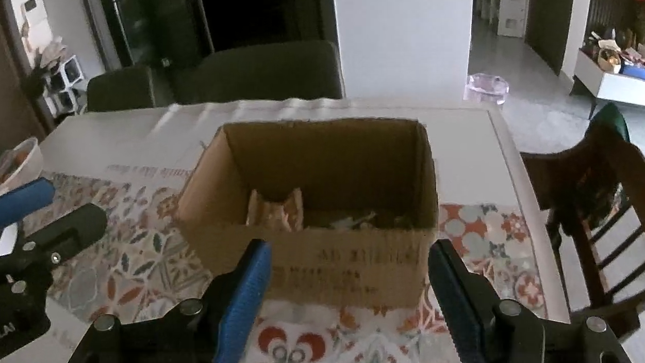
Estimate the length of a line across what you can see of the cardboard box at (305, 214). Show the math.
Real size: about 19.8 cm
Edge pixels: (303, 302), (309, 121)
Size in pixels = sqrt((309 - 303)^2 + (302 - 121)^2) = 181 px
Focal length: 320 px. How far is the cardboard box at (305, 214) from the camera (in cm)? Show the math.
Distance from the camera = focal length * real size / size in pixels = 320 * 19.8 / 181 = 35.0 cm
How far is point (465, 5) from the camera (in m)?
1.173
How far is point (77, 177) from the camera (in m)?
0.556
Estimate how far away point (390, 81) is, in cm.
145.5
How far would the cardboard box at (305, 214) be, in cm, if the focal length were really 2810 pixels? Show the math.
Distance from the camera = focal length * real size / size in pixels = 2810 * 19.8 / 181 = 307.4 cm
